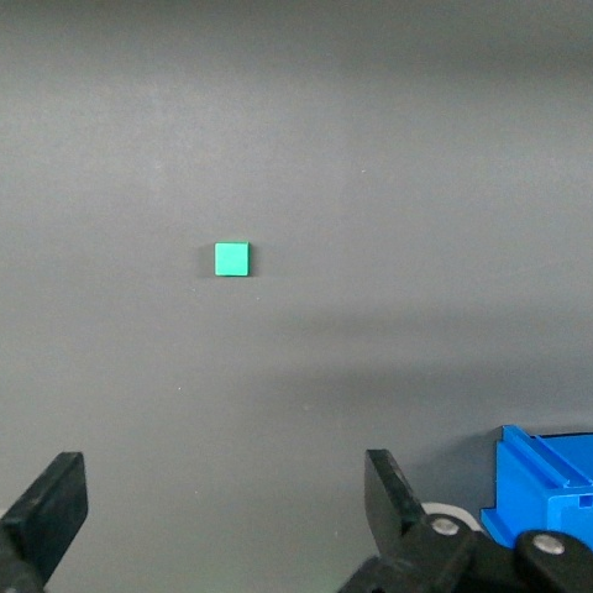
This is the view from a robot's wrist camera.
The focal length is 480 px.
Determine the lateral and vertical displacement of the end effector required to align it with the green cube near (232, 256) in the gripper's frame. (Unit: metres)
0.018 metres to the left and 0.080 metres up

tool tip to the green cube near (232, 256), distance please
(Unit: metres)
~0.405 metres

